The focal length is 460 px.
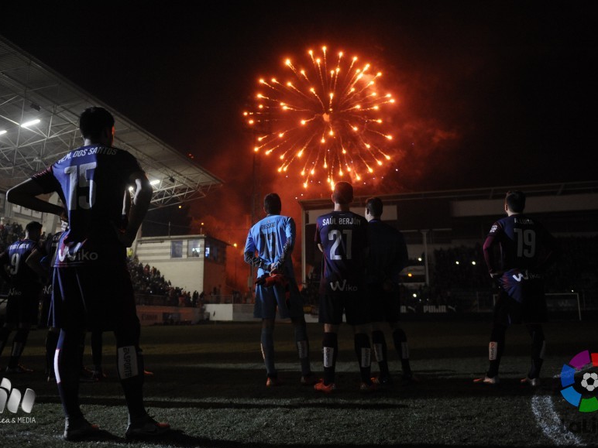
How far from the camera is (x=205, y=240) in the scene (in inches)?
1729

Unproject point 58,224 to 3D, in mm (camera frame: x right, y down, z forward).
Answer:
(-18651, 6, 35538)

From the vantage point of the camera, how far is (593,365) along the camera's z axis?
537 centimetres

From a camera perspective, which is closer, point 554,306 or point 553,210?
point 554,306

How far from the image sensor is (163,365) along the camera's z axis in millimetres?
7241

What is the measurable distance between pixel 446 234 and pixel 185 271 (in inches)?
943

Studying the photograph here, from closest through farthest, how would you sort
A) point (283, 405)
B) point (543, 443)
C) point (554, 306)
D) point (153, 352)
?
point (543, 443) → point (283, 405) → point (153, 352) → point (554, 306)

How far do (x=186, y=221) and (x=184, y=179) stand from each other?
3830 cm

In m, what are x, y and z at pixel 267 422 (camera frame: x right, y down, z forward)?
(-0.24, 1.49, 3.43)

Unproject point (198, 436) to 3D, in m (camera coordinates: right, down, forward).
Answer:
(-0.67, 1.42, 3.04)

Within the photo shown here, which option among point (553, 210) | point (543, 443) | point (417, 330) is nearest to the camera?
point (543, 443)

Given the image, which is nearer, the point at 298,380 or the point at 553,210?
the point at 298,380

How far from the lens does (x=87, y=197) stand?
3186 millimetres

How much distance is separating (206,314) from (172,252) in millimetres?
12340

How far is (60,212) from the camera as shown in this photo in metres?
3.43

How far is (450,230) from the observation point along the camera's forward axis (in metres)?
36.1

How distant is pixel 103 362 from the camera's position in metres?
7.79

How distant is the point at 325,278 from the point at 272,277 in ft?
2.03

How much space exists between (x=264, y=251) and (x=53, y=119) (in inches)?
1051

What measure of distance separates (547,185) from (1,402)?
36.3 metres

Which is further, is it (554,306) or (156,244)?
(156,244)

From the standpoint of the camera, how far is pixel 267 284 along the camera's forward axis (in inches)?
206

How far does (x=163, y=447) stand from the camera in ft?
9.12
